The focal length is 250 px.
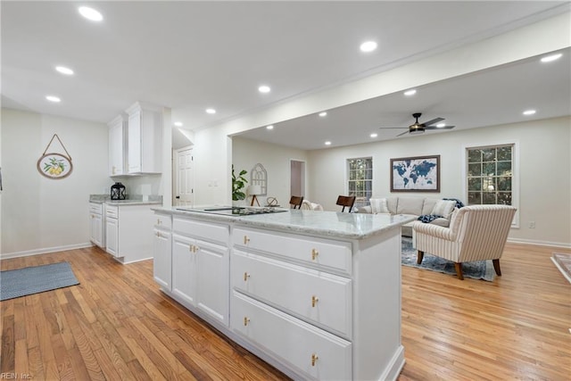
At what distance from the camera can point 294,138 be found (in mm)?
6637

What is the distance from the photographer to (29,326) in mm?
2062

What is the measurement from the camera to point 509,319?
6.93 ft

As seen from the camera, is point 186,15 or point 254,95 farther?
point 254,95

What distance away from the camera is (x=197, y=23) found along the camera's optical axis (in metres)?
2.12

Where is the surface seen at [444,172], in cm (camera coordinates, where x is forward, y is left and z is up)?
(597, -382, 43)

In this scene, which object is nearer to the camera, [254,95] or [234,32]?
[234,32]

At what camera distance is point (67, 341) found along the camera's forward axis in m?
1.86

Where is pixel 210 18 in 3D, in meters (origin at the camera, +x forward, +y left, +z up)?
(2.05, 0.62, 1.42)

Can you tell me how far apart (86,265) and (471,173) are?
7.66 meters

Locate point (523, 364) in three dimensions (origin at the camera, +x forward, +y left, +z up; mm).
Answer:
(1584, -1511, -1105)

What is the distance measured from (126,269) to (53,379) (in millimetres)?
2249

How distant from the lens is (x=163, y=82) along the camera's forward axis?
129 inches

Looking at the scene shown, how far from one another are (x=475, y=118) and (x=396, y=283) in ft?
15.6

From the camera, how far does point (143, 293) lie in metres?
2.73

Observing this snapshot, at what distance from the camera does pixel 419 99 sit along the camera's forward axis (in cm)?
373

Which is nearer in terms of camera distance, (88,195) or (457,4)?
(457,4)

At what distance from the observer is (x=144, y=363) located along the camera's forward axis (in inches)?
63.4

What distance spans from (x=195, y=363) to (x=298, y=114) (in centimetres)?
323

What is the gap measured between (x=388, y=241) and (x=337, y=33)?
1.88 m

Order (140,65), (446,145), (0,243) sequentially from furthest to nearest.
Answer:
(446,145), (0,243), (140,65)

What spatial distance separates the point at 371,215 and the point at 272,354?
1.16 meters

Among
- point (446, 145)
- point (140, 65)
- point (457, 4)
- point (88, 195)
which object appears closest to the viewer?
point (457, 4)
